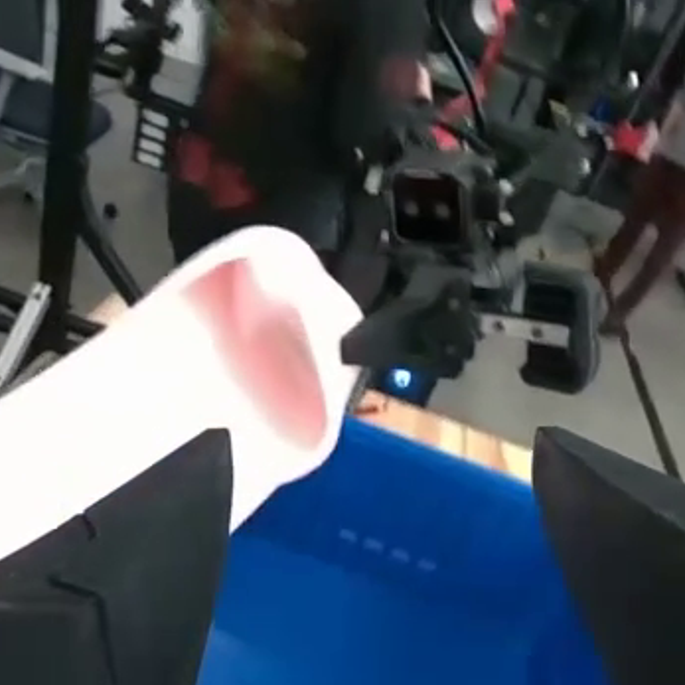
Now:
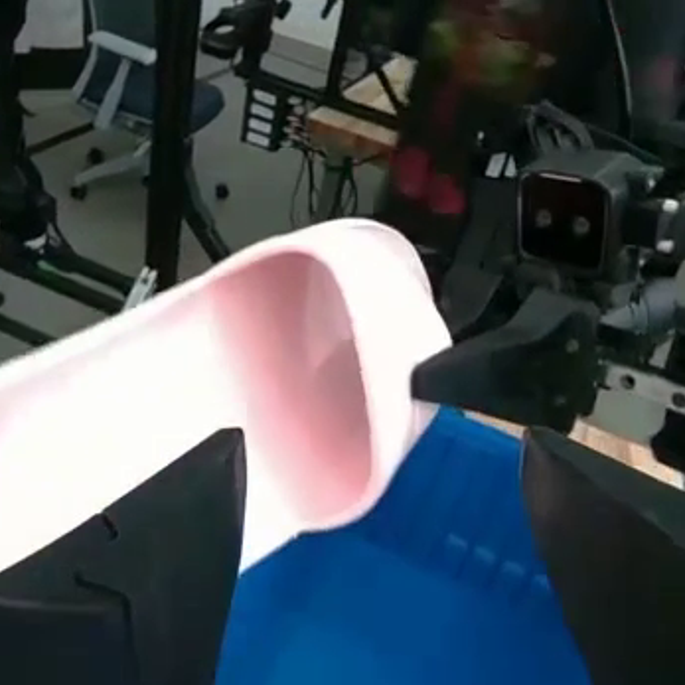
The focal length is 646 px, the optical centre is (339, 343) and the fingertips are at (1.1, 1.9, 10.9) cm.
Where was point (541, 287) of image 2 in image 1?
[422, 263]
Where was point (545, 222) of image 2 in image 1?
[413, 211]
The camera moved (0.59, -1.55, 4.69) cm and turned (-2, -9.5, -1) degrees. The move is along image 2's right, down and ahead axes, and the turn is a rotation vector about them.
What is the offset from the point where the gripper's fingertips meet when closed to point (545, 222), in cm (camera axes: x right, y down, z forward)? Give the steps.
Match in image 1: (413, 211)
Lens distortion: too large to triangulate
Estimated depth ≈ 28.9 cm
Right of the camera = (x - centre x) · depth / focal length = (545 - 339) · 28.9 / 646 = 9.2 cm
Down from the camera = (y - centre y) · depth / focal length = (222 - 343) · 28.9 / 646 = -5.4 cm
Offset = (right, down, depth) - fingertips = (9.2, -5.4, 28.9) - (1.1, 1.9, 10.9) = (8.1, -7.3, 18.0) cm
Between the fingers? no
